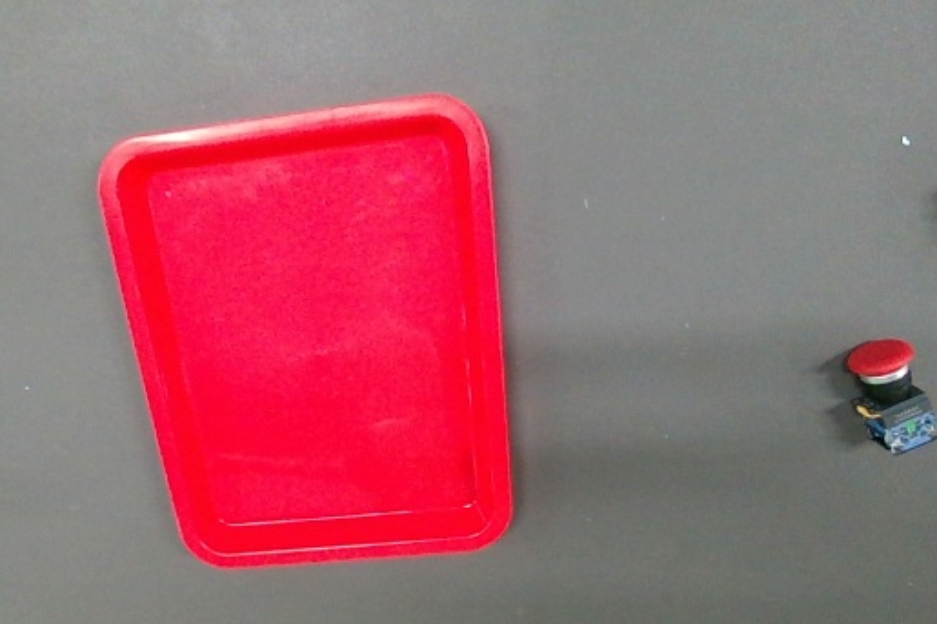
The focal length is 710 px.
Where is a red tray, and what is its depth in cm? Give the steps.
Position in the image: (306, 257)
Endpoints: (286, 118), (345, 558)
Size in pixels = √((345 - 286)² + (558 - 118)²) = 444 px
Actual size ≈ 33.0 cm
Depth = focal length · actual size / size in pixels = 710 · 33.0 / 444 = 52.8 cm
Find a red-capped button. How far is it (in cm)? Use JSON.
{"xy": [879, 357], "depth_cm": 49.3}
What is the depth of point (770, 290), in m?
0.498
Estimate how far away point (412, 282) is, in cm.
51.2
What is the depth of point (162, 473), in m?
0.579
